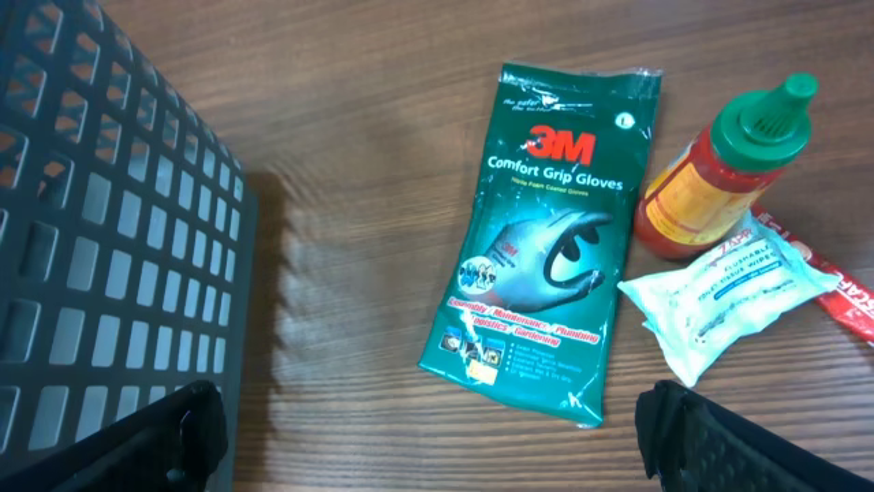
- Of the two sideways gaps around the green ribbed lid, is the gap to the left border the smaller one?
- no
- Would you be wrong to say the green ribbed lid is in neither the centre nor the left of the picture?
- no
